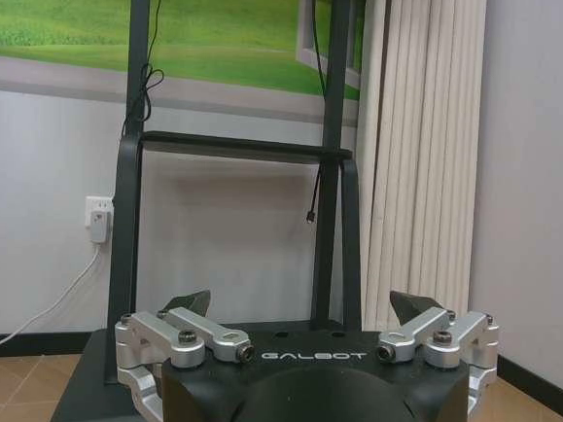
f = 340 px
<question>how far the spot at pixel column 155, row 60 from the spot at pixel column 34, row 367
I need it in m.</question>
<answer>0.755</answer>
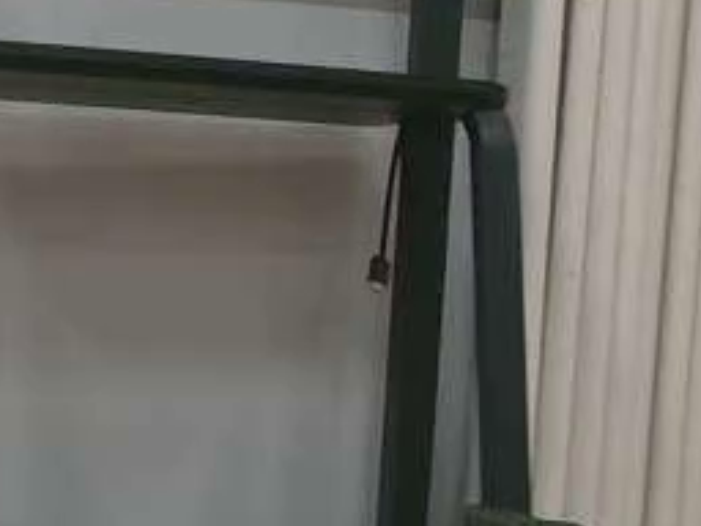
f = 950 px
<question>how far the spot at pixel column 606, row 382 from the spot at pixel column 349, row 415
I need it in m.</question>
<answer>0.240</answer>
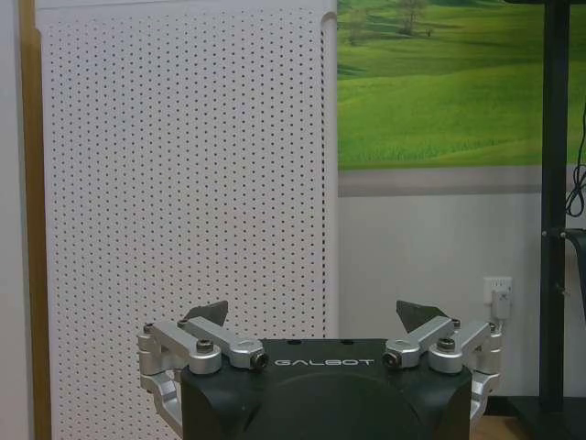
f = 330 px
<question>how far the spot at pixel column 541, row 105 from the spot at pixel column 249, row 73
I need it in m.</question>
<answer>0.829</answer>
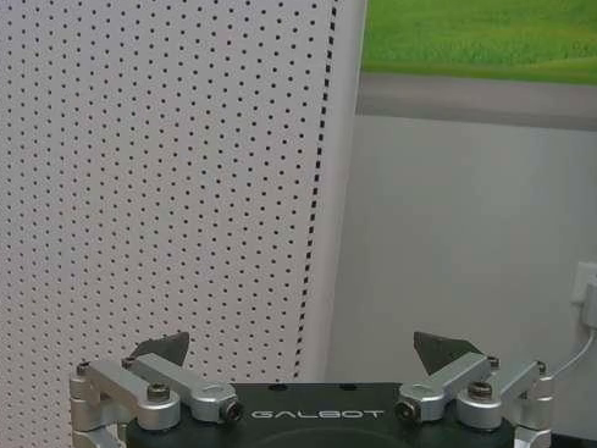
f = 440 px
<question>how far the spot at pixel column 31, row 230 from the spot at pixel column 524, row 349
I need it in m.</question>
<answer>0.838</answer>
